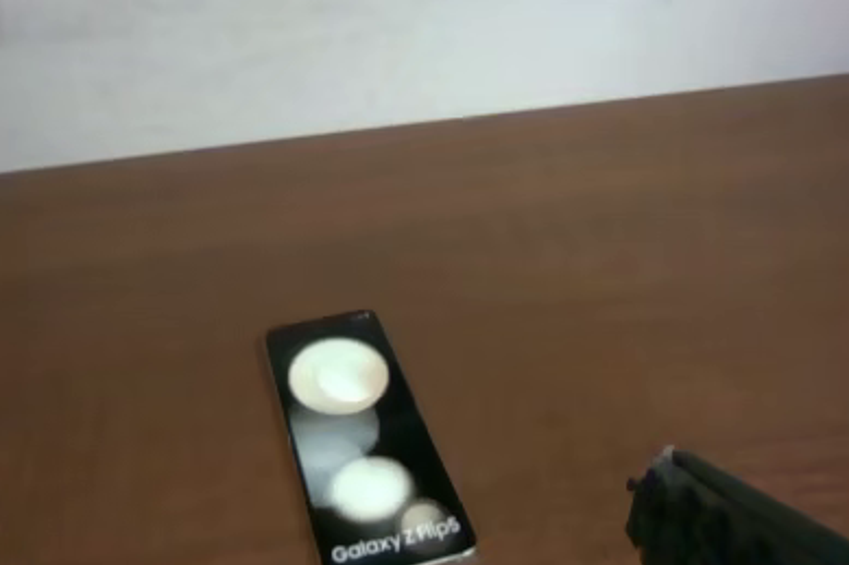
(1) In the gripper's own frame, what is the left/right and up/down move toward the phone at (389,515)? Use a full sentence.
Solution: For the TCP to aim directly at the phone, the required in-plane correction is 30 millimeters right and 189 millimeters down.
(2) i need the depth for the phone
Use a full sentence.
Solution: The phone sits 327 millimeters from the camera.
